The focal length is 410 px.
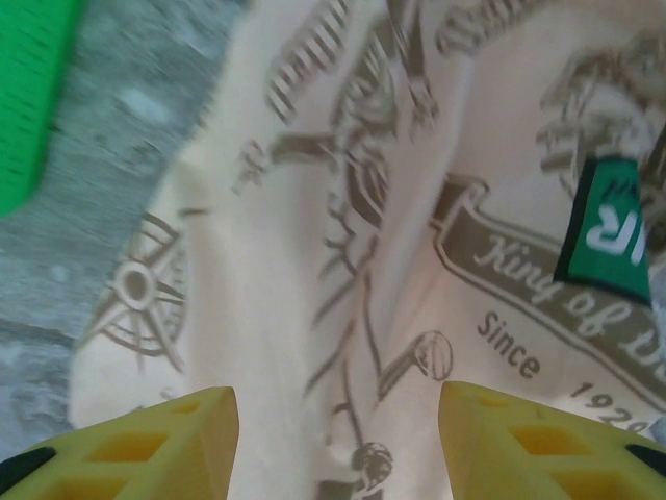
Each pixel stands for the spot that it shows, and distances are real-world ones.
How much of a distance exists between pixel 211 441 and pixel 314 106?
127 millimetres

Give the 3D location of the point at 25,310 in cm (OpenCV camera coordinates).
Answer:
(-19.2, 3.8, 25.0)

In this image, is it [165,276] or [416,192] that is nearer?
[416,192]

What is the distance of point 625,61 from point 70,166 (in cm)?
25.6

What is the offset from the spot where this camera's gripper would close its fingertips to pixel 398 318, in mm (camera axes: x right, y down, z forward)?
(25, -8, 73)

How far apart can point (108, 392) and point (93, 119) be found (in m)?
0.152

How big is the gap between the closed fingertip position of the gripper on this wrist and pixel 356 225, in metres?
0.081

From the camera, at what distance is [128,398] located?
22.6cm

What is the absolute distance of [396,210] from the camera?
159 millimetres

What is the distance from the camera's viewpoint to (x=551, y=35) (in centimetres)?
13.6

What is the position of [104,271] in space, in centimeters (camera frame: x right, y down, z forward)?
(-12.6, 1.1, 22.2)

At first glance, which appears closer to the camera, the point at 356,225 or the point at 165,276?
the point at 356,225

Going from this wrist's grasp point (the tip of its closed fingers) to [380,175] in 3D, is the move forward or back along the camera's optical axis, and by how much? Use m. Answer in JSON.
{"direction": "forward", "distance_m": 0.065}

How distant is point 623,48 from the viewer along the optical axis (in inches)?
5.10

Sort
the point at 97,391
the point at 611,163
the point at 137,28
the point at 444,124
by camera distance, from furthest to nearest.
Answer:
the point at 97,391, the point at 137,28, the point at 444,124, the point at 611,163

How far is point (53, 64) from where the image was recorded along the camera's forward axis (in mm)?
202

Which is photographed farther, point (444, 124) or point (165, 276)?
point (165, 276)

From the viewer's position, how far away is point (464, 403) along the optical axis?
7.8 centimetres

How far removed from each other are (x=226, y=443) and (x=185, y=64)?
6.66 inches

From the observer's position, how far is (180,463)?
6.3cm

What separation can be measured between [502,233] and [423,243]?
29mm

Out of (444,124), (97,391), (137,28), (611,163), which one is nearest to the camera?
(611,163)

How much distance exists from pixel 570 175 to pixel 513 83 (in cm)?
3.8

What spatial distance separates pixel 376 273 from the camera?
163 millimetres

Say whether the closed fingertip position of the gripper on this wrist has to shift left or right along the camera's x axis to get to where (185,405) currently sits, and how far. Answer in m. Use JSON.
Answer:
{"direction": "left", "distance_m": 0.031}

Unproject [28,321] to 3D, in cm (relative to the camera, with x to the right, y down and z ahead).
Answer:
(-19.0, 4.4, 25.0)

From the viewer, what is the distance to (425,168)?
154mm
